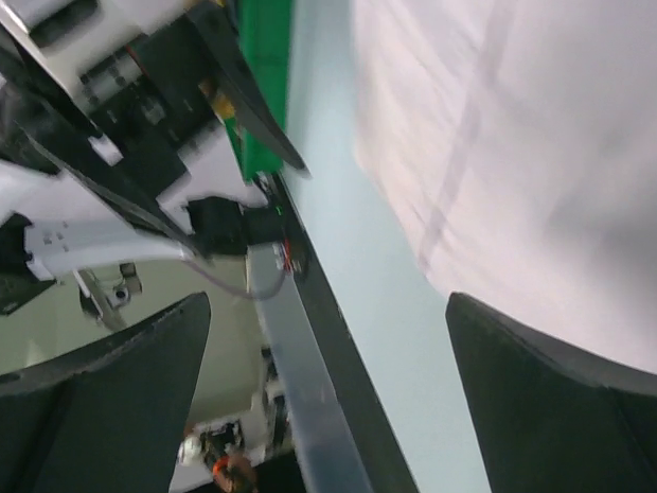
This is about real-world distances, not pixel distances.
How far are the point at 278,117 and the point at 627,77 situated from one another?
473 mm

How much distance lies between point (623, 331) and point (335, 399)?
0.451m

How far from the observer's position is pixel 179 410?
118mm

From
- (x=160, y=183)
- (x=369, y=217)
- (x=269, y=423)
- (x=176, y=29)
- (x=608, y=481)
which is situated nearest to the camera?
(x=608, y=481)

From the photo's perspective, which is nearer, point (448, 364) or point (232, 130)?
point (448, 364)

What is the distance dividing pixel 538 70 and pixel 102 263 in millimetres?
545

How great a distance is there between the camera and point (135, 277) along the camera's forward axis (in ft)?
3.512

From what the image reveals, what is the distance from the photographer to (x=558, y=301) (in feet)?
0.594

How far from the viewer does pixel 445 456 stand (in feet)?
1.044

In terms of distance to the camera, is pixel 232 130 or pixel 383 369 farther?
pixel 232 130

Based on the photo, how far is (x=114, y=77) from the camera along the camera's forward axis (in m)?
0.261

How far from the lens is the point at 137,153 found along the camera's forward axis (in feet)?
0.945

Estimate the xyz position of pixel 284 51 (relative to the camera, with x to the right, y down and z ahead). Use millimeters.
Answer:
(-54, -239, 507)

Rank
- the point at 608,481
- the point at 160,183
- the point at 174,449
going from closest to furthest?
the point at 608,481 < the point at 174,449 < the point at 160,183

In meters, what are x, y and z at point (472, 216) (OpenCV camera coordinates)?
(0.081, -0.017, 0.232)

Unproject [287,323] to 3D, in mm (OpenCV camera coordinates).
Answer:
(-76, 146, 780)

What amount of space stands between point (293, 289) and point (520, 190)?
541mm

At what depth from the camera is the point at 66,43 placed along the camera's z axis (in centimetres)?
24.7

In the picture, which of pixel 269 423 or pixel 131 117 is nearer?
pixel 131 117

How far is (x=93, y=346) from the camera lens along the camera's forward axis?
94mm

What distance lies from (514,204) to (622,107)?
61 millimetres

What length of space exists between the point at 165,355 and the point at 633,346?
167mm

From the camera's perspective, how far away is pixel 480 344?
11.7cm
